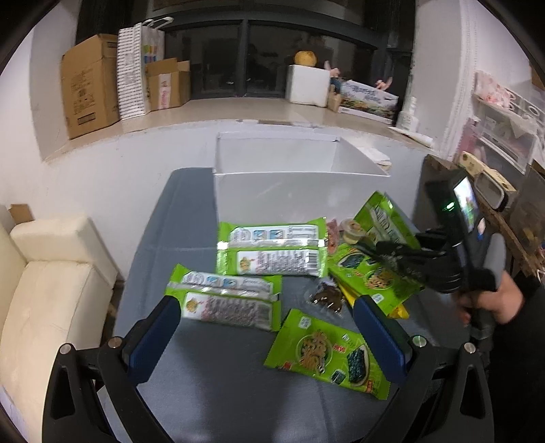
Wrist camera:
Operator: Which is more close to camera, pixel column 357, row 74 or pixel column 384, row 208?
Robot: Pixel column 384, row 208
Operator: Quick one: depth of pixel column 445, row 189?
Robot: 0.127 meters
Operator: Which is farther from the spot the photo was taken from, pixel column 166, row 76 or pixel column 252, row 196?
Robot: Pixel column 166, row 76
